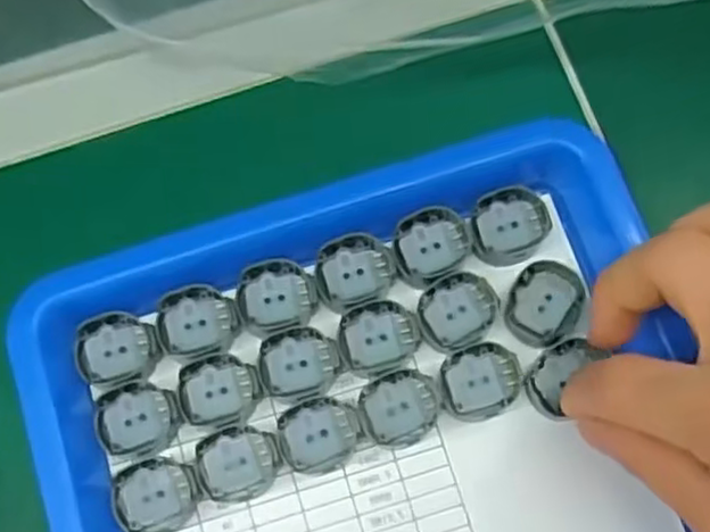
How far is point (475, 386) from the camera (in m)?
0.270
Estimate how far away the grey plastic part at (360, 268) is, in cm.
28.2
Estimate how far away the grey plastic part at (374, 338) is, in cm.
27.6
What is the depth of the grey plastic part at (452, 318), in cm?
27.8
